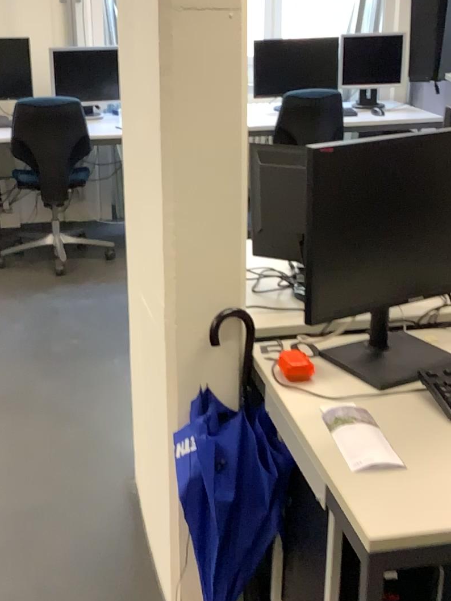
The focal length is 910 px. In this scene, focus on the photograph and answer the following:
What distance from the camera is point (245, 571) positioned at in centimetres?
211

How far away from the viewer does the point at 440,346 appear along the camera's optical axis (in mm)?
2075

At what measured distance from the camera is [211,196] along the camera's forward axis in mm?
1982

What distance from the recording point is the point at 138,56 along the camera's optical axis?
1.88m

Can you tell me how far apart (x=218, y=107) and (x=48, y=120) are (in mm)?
3203

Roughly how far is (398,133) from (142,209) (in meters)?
0.57

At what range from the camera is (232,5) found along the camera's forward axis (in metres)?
1.86

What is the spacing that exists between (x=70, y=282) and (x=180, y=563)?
2621mm

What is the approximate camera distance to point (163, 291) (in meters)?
2.06

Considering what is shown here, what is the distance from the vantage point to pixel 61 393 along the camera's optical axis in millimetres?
3552

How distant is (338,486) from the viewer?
155 centimetres

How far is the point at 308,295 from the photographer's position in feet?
6.23

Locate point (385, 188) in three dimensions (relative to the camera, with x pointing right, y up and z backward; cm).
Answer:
(33, 23, -188)

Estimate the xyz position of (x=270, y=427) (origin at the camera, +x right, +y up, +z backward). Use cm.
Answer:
(10, -28, -204)

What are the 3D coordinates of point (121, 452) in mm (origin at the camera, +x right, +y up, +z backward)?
(-357, -521, -3117)
